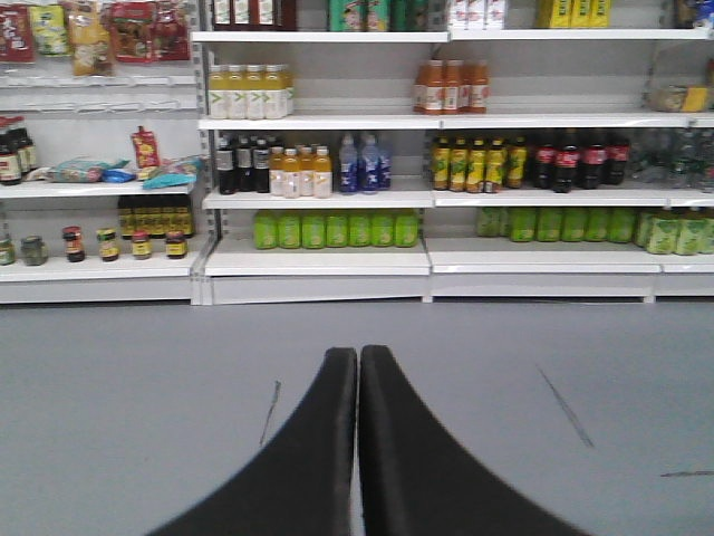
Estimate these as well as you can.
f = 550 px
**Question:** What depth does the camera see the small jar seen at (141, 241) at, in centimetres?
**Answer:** 221.6 cm

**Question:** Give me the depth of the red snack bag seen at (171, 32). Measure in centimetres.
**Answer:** 215.2 cm

